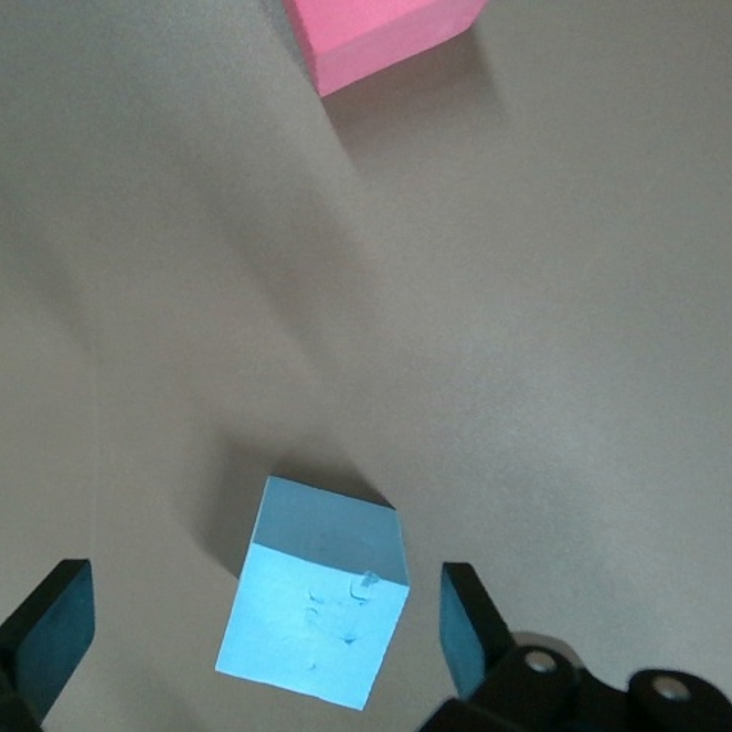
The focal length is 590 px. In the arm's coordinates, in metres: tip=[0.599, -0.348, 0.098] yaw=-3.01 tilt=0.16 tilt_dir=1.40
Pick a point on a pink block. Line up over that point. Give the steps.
Pink block: pixel (383, 40)
Going straight down, the gripper lands at: (291, 455)
Gap right in the image ≈ 0.035 m
Gap up in the image ≈ 0.155 m
Image right, in the arm's axes = (cos(yaw), sin(yaw)) = (cos(-3.01), sin(-3.01)) = (-0.991, -0.131)
Image up, in the arm's axes = (-sin(yaw), cos(yaw)) = (0.131, -0.991)
Move = gap right × image right + gap up × image up = 0.035 × (-0.991, -0.131) + 0.155 × (0.131, -0.991) = (-0.014, -0.158) m
Goal = tip + move = (0.599, -0.348) + (-0.014, -0.158) = (0.585, -0.506) m
Length of the move = √((-0.014)² + (-0.158)²) = 0.159 m
Lined up before the move (within 0.02 m)? 0.159 ≥ 0.02, so no
